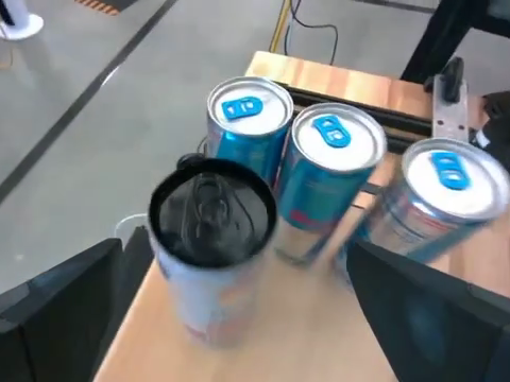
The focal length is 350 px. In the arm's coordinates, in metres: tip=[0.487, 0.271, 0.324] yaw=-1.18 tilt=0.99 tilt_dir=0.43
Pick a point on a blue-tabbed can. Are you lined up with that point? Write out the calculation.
Blue-tabbed can: at (448, 192)
Spot straight below the gripper: (235, 275)
Offset right in the picture: about 0.107 m
Offset up in the picture: about 0.051 m
Picture right, in the arm's axes = (cos(yaw), sin(yaw)) = (cos(-1.18), sin(-1.18)) = (0.381, -0.925)
Picture up, in the arm's axes = (-sin(yaw), cos(yaw)) = (0.925, 0.381)
Move = offset right * picture right + offset up * picture up = 0.107 * (0.381, -0.925) + 0.051 * (0.925, 0.381) = (0.088, -0.080) m
Target = tip + move = (0.487, 0.271) + (0.088, -0.080) = (0.575, 0.191) m
Distance to move = sqrt(0.088^2 + (-0.080)^2) = 0.119 m
Lined up (within 0.02 m)? 0.119 >= 0.02, so no
